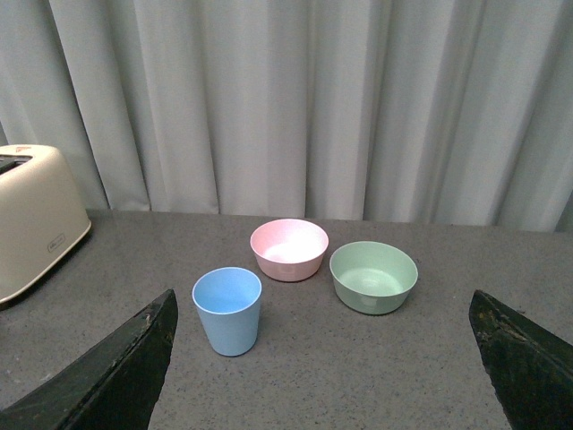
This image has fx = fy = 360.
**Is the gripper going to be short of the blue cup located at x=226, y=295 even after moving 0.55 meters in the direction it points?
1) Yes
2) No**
2

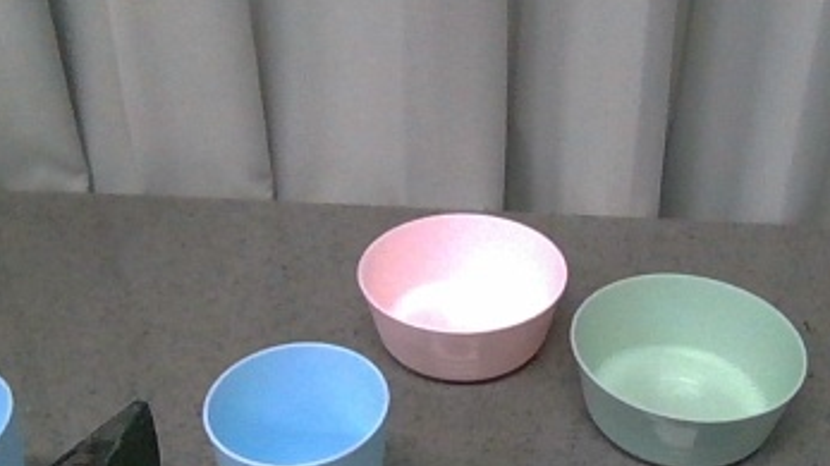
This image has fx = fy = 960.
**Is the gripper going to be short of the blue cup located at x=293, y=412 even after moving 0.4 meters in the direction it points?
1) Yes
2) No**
2

